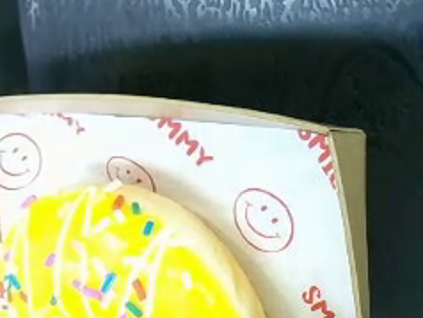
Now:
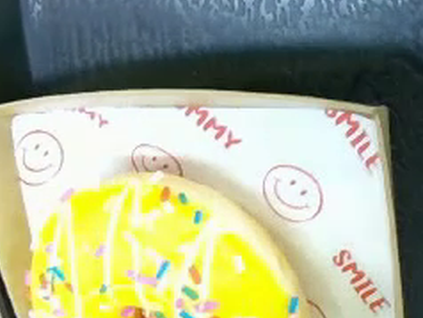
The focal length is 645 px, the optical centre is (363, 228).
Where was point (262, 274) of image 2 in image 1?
moved
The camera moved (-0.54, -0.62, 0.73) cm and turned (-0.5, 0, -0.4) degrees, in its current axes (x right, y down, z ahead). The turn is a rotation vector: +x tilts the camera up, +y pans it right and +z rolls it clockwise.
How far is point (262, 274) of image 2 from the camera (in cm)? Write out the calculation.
Same point in image 1: it moved, so can't triangulate
Depth by eye ~ 14.8 cm
